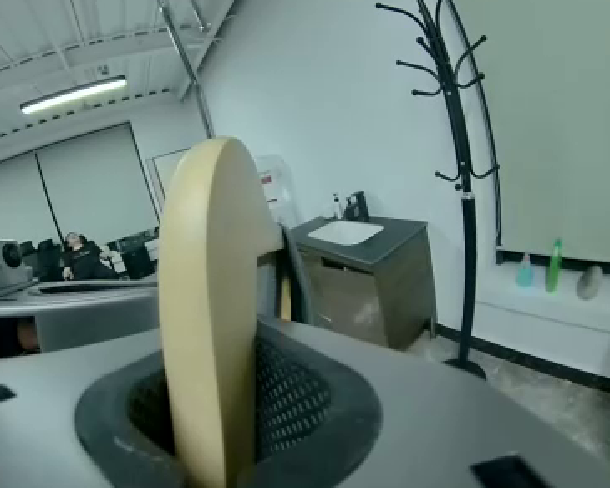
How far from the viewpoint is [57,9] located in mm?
726

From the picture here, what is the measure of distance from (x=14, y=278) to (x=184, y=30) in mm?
2970

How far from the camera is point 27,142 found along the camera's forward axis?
2149 mm

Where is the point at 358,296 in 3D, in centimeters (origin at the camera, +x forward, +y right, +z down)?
(136.1, 27.6, 27.1)

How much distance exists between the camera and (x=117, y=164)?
316.2cm

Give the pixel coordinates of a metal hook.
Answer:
[176, 35]

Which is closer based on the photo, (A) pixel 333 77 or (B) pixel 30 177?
(A) pixel 333 77

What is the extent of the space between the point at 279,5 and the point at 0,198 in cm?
487.0

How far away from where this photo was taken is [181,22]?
5.504 ft

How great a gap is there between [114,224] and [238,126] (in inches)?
108.59

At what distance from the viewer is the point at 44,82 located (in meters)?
1.410

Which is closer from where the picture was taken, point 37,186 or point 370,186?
point 370,186

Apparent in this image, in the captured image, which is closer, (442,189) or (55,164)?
(442,189)

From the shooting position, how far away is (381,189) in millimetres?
1553

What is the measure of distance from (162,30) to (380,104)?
2.289 metres

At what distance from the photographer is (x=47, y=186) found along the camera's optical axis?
257.6 cm

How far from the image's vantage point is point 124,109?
294.0 centimetres

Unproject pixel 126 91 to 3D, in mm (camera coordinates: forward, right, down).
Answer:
(2642, -2580, -2226)
